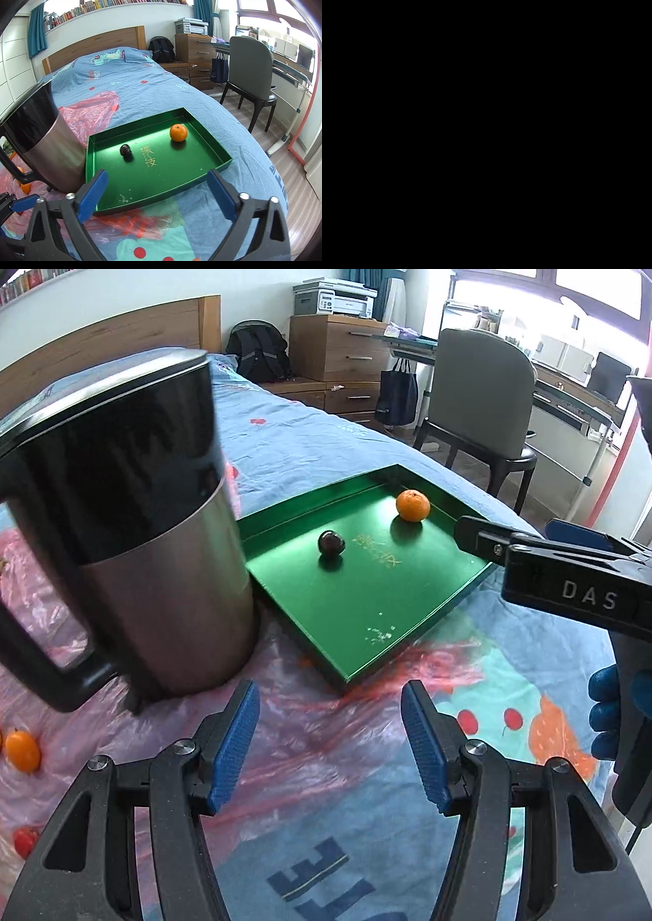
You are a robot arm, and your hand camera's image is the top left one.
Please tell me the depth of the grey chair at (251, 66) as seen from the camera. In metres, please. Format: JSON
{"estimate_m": 0.591}
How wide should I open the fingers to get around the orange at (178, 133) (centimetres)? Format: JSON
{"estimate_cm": 4.4}
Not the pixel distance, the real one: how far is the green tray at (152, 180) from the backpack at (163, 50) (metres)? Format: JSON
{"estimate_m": 1.642}
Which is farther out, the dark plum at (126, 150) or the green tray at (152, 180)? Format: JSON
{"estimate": "dark plum"}
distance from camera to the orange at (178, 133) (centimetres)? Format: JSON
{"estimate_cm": 28.9}
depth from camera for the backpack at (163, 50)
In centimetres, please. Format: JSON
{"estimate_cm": 135.1}
